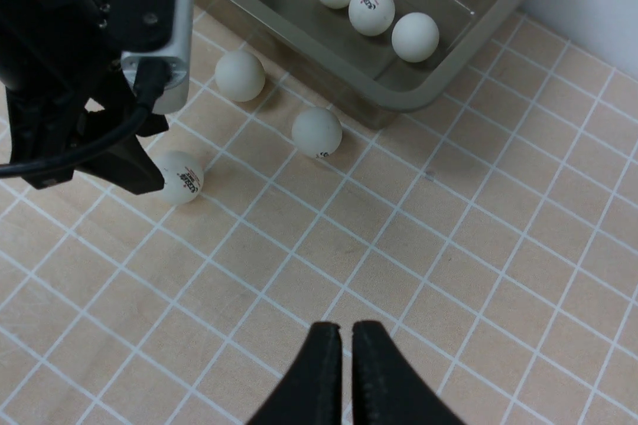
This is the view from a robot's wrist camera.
Prompt: What would you say the width of the ball located at <238, 71> is? Round it. Tell me briefly.
Response: Side to side, the width of the ball located at <238, 71> is about 4 centimeters.

